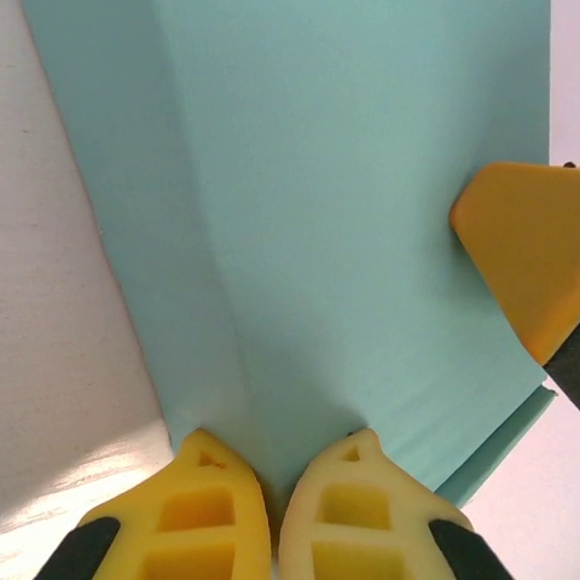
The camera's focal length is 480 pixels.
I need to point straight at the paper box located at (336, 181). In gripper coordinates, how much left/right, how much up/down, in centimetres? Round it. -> right by 1 cm, up by 5 cm
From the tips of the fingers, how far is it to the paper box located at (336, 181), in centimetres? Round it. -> ~6 cm
